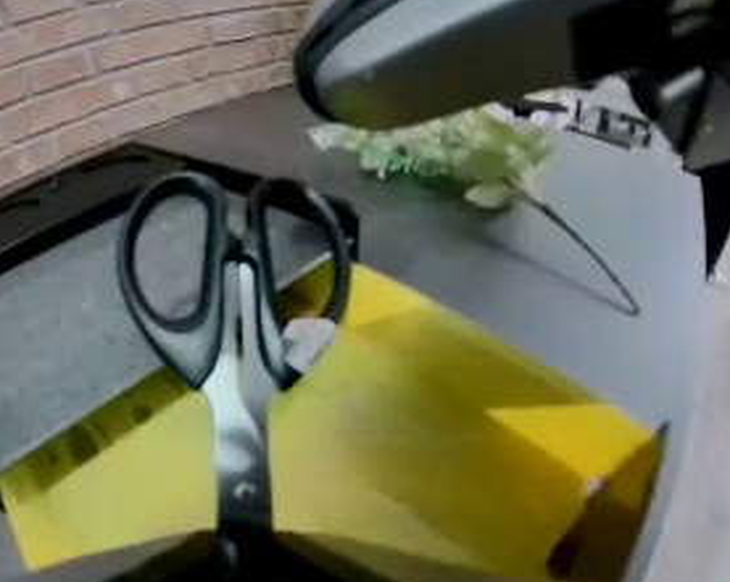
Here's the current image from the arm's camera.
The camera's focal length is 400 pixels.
Q1. Estimate the distance that separates the spot at (156, 449) and the spot at (467, 533). (Unit: inches)
A1. 6 in

Q2. When you look at this photo, can you tell me which of the two, the spot at (162, 333) or the spot at (325, 285), is positioned farther away from the camera that took it?
A2. the spot at (325, 285)

Q3. Which is further into the scene, the spot at (198, 246) or the spot at (156, 449)?
A3. the spot at (198, 246)

Q4. Need depth of the spot at (467, 533) from the camera. (Unit: inches)
A4. 6 in

Q5. Camera-to-spot at (32, 501) range? (Unit: inches)
A5. 4 in

